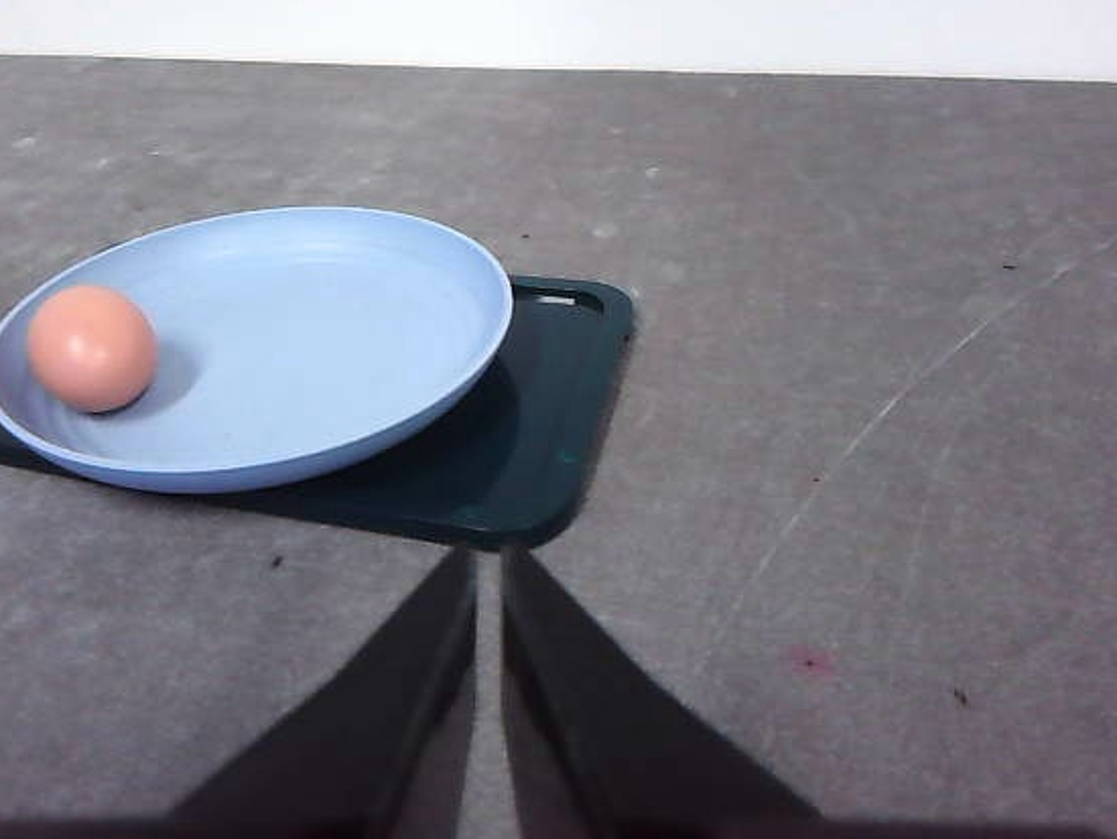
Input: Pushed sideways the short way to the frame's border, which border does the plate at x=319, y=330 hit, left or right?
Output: Left.
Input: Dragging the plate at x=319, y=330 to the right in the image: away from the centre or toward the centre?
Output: Toward the centre.
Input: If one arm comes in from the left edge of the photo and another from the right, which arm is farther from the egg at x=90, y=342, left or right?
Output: Right.
